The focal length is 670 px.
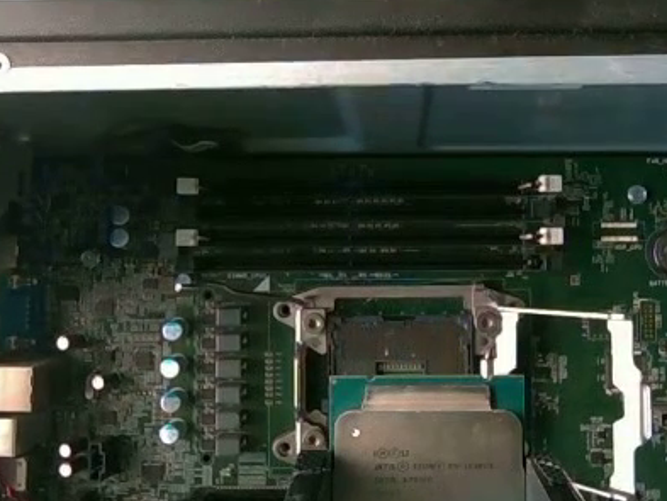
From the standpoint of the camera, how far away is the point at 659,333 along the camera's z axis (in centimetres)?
26.7

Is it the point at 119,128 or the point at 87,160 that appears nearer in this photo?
the point at 119,128

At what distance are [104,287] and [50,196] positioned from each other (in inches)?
1.80

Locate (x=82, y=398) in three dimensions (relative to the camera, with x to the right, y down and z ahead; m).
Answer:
(-0.103, 0.061, 0.289)

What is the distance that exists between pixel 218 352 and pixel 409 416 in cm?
14.6

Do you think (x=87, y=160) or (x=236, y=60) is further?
(x=87, y=160)

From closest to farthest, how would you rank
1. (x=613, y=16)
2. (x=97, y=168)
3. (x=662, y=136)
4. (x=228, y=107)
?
1. (x=613, y=16)
2. (x=228, y=107)
3. (x=662, y=136)
4. (x=97, y=168)

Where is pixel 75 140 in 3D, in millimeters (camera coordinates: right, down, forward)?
(-96, -41, 256)

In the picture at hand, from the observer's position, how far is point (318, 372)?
278 millimetres

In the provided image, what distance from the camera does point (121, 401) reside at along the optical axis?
287mm

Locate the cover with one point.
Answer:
(623, 394)

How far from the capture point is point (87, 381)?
0.284 meters

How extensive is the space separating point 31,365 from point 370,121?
15.8cm

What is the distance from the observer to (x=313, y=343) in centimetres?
27.7

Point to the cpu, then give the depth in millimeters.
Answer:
[426, 484], 148 millimeters

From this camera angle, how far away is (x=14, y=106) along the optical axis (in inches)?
7.98

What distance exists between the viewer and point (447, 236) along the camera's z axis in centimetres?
27.4

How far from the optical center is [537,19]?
125 millimetres

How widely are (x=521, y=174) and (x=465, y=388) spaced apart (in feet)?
0.455
